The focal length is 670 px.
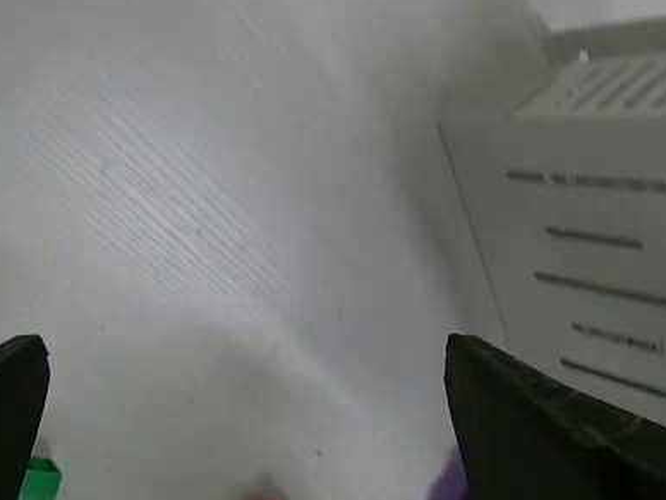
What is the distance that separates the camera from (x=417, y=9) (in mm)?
341

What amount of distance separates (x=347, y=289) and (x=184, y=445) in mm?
109

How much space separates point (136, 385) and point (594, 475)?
22.2cm

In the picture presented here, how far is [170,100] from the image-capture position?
0.266m

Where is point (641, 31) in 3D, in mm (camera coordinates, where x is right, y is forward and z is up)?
(158, 365, 112)

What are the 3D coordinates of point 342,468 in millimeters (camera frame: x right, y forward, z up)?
(5, 352, -115)

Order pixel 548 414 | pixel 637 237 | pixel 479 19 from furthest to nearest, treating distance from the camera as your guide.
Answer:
1. pixel 479 19
2. pixel 637 237
3. pixel 548 414

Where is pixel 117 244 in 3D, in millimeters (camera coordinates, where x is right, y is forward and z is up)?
(-85, 259, 2)

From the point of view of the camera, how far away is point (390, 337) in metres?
0.361

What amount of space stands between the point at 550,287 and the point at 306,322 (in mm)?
136

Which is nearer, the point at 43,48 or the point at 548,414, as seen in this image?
the point at 548,414

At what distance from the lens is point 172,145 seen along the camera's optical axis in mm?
269

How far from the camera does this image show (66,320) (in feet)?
0.821

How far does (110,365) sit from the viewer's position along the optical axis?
26.4cm

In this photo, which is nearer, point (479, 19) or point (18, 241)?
point (18, 241)

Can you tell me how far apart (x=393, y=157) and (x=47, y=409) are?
20.2cm

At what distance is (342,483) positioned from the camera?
1.161 feet

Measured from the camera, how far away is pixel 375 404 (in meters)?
0.360

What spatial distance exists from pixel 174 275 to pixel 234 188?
0.046 metres

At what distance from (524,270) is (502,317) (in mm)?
48

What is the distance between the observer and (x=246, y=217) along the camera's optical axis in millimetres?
295

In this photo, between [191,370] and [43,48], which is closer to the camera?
[43,48]

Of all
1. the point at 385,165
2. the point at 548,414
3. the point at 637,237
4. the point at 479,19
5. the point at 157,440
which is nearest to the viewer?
the point at 548,414
